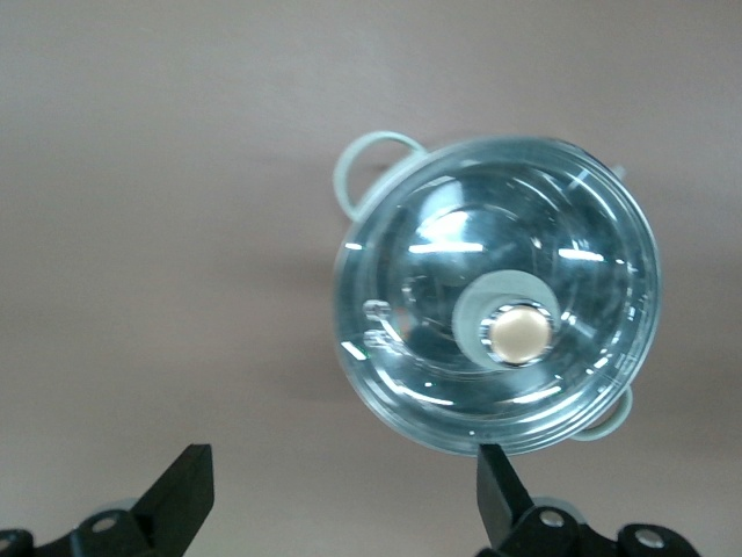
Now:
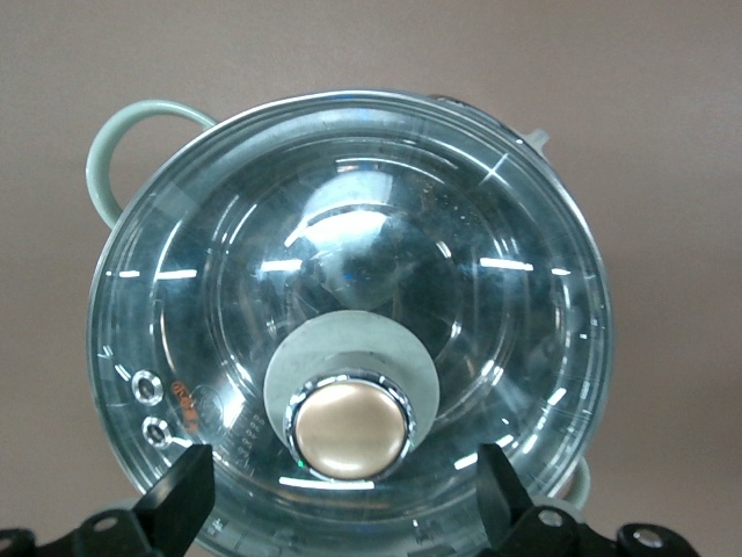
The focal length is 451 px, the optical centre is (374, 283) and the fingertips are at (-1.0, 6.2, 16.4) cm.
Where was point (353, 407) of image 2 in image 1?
[524, 321]
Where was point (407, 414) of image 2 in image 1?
[554, 326]
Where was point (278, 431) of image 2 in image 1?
[469, 339]
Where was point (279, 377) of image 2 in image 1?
[470, 307]
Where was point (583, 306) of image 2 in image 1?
[641, 284]
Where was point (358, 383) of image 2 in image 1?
[527, 308]
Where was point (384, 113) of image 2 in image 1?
[531, 152]
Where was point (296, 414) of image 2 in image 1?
[491, 324]
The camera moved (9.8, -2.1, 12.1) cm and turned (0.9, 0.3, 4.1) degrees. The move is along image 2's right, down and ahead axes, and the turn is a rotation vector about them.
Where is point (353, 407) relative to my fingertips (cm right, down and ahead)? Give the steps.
Match in image 1: (524, 321)
Lens distortion: small
Without the rotation = (524, 321) rotated by (-0.9, -0.3, -4.1) degrees = (524, 317)
Shift in x = 524 − 353 = 171 px
Pixels from centre = 524 − 374 = 150 px
Depth = (focal length × move right − pixels from centre × move ahead) ÷ shift = (451 × 9.8 − 150 × 12.1) ÷ 171 = (4419.8 − 1815) ÷ 171 = 2604.8 ÷ 171 = 15.2 cm
Right of the camera = (x − centre x) × depth ÷ focal length = (353 − 374) × 15.2 ÷ 451 = -0.7 cm
Down from the camera = (y − centre y) × depth ÷ focal length = (407 − 283) × 15.2 ÷ 451 = 4.2 cm
Offset = (right, down, depth) − fingertips = (-0.7, 4.2, 15.2) − (-1.0, 6.2, 16.4) = (0.3, -2.0, -1.2) cm
Between the fingers? no
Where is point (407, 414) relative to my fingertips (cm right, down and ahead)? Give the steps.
Match in image 1: (554, 326)
Lens distortion: small
Without the rotation = (554, 326) rotated by (-0.9, -0.3, -4.1) degrees = (554, 320)
Shift in x = 554 − 407 = 147 px
Pixels from centre = 554 − 374 = 180 px
Depth = (focal length × move right − pixels from centre × move ahead) ÷ shift = (451 × 9.8 − 180 × 12.1) ÷ 147 = (4419.8 − 2178) ÷ 147 = 2241.8 ÷ 147 = 15.3 cm
Right of the camera = (x − centre x) × depth ÷ focal length = (407 − 374) × 15.3 ÷ 451 = 1.1 cm
Down from the camera = (y − centre y) × depth ÷ focal length = (414 − 283) × 15.3 ÷ 451 = 4.4 cm
Offset = (right, down, depth) − fingertips = (1.1, 4.4, 15.3) − (-1.0, 6.2, 16.4) = (2.1, -1.8, -1.1) cm
Between the fingers? no
